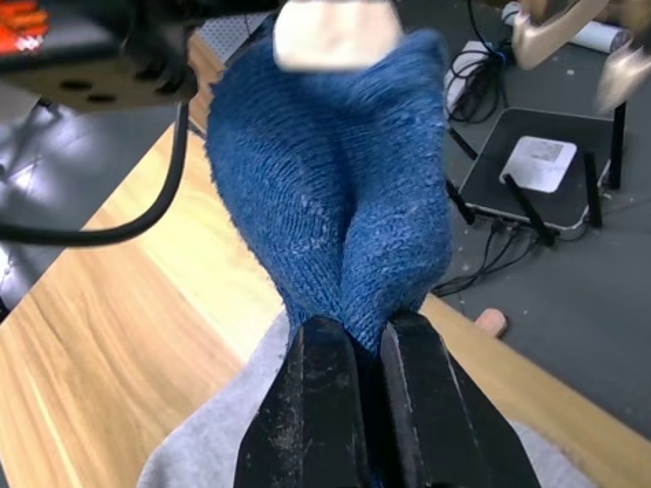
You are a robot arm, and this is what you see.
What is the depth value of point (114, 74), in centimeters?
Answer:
9.9
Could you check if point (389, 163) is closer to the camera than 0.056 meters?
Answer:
no
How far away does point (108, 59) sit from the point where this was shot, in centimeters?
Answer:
9.3
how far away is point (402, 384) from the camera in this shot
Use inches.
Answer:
2.8
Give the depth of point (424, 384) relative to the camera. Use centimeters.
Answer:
7.0
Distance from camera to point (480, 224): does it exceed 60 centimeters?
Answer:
yes
